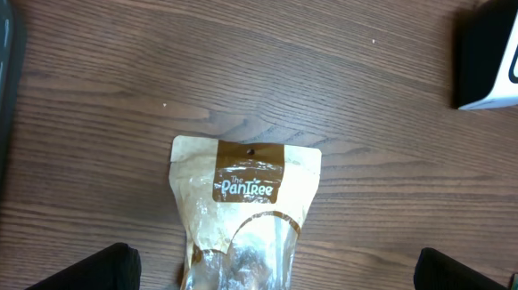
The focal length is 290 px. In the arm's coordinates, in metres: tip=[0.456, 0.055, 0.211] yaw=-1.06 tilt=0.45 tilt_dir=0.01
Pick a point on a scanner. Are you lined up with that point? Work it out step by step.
Scanner: pixel (514, 51)
Spot straight below the gripper: (228, 180)
Offset right in the picture: about 0.277 m
Offset up in the picture: about 0.131 m
Picture right, in the arm's axes = (cos(yaw), sin(yaw)) = (cos(-1.06), sin(-1.06)) = (0.489, -0.872)
Picture up, in the arm's axes = (-sin(yaw), cos(yaw)) = (0.872, 0.489)
Move = offset right * picture right + offset up * picture up = 0.277 * (0.489, -0.872) + 0.131 * (0.872, 0.489) = (0.250, -0.177) m
Target = tip + move = (0.456, 0.055) + (0.250, -0.177) = (0.706, -0.122) m
Length of the move = sqrt(0.250^2 + (-0.177)^2) = 0.306 m
Lined up (within 0.02 m)? 0.306 >= 0.02, so no
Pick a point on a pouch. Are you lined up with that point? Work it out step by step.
Pouch: pixel (247, 219)
Spot straight below the gripper: (228, 180)
Offset right in the picture: about 0.020 m
Offset up in the picture: about -0.040 m
Picture right, in the arm's axes = (cos(yaw), sin(yaw)) = (cos(-1.06), sin(-1.06)) = (0.489, -0.872)
Picture up, in the arm's axes = (-sin(yaw), cos(yaw)) = (0.872, 0.489)
Move = offset right * picture right + offset up * picture up = 0.020 * (0.489, -0.872) + (-0.040) * (0.872, 0.489) = (-0.025, -0.037) m
Target = tip + move = (0.456, 0.055) + (-0.025, -0.037) = (0.431, 0.018) m
Length of the move = sqrt((-0.025)^2 + (-0.037)^2) = 0.045 m
Lined up (within 0.02 m)? 0.045 >= 0.02, so no
